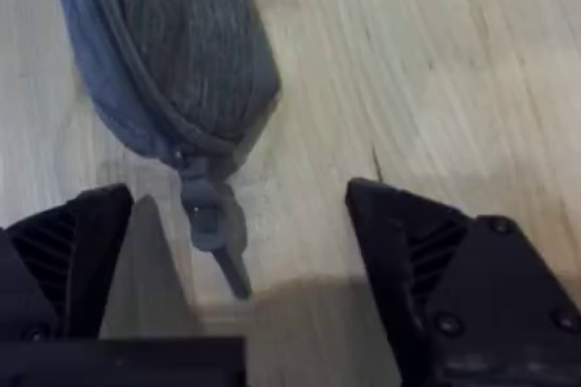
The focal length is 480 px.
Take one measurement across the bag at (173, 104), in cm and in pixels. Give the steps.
Real span ≈ 7.8 cm
Endpoints: (108, 128), (276, 68)
Apparent span = √((276 - 108)² + (128 - 68)²) = 178 px
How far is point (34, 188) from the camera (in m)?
0.241
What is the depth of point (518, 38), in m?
0.206
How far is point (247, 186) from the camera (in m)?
0.218
